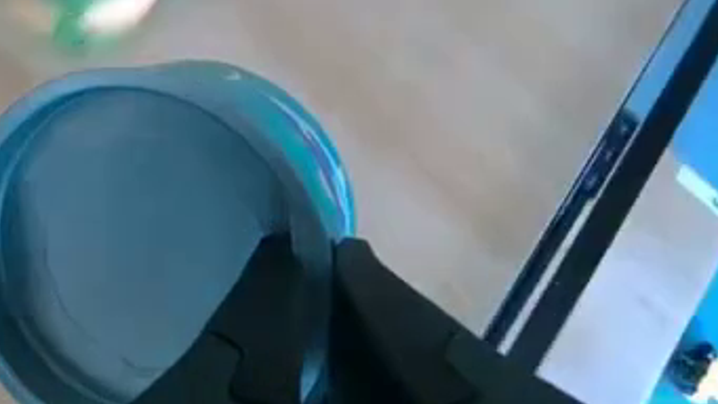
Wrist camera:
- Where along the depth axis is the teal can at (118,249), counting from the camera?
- 4.5in.
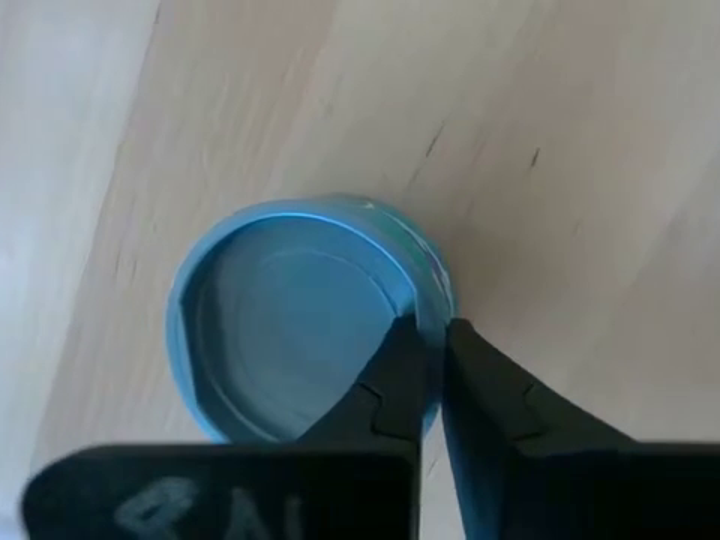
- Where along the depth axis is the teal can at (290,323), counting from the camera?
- 4.6in.
